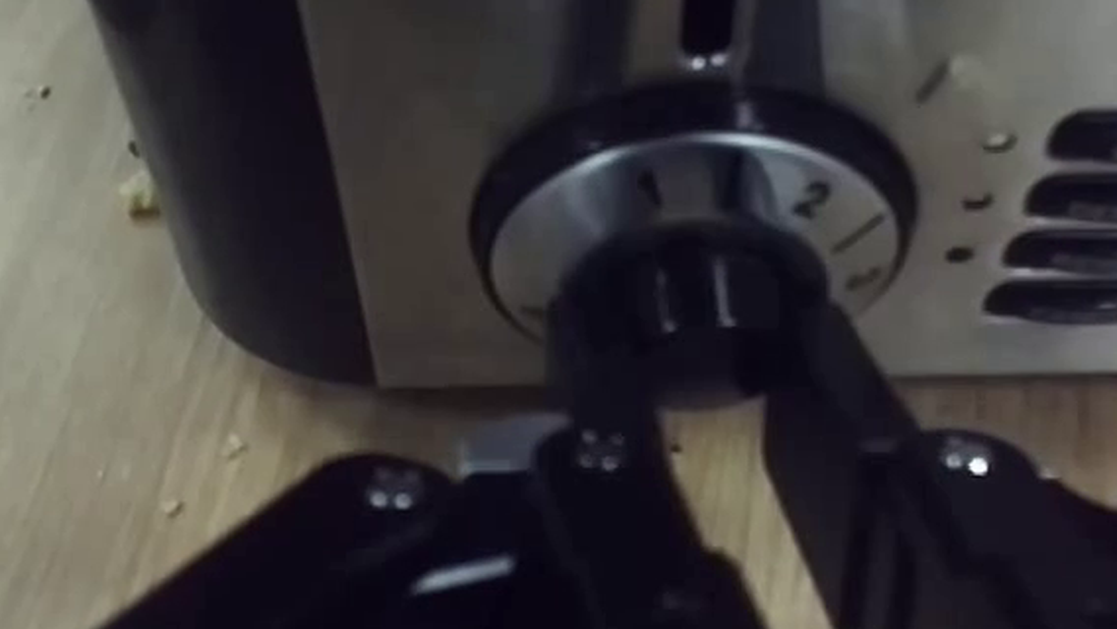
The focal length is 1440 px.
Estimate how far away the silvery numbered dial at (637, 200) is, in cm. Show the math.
Actual size ≈ 4.8 cm
Edge pixels: (471, 214), (912, 178)
Size in pixels = sqrt((912 - 471)^2 + (214 - 178)^2) = 442 px
Distance = focal length * actual size / size in pixels = 1440 * 4.8 / 442 = 15.6 cm
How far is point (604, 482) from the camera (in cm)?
12.3
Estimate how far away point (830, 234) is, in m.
0.158
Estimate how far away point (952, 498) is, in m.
0.122
